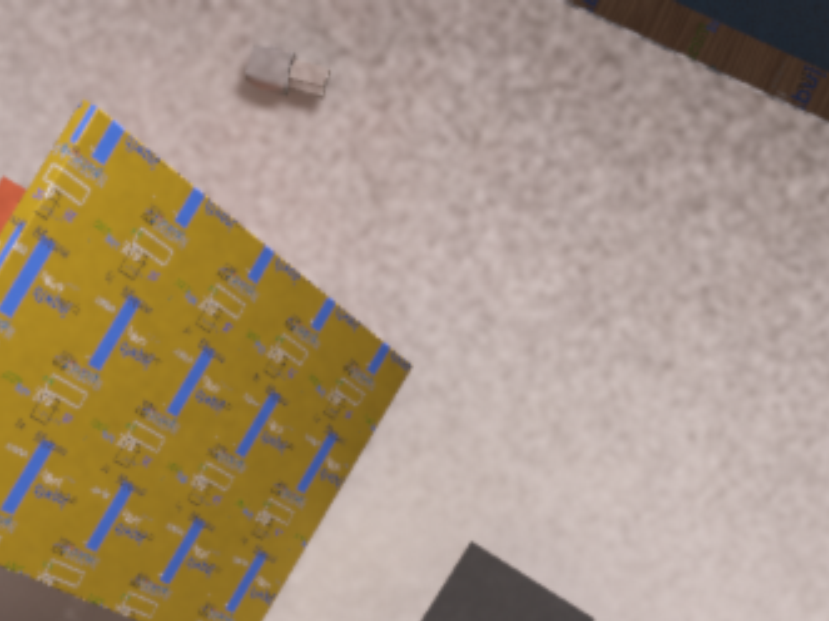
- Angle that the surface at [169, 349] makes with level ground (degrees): 68
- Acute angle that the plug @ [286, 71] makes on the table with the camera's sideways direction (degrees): 15
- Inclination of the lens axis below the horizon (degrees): 81
